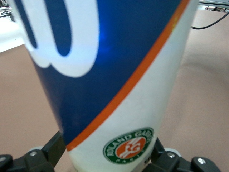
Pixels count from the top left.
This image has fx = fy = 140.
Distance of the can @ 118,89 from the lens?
6.4 centimetres.
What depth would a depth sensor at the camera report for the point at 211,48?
45.3 centimetres.
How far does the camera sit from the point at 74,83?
6.1 centimetres.
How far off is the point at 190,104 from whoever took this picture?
26.1 centimetres.
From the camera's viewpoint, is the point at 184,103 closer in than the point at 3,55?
Yes.
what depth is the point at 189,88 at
29.6 centimetres.
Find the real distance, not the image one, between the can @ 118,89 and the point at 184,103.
23.8 centimetres.
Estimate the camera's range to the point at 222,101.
26.8 centimetres.
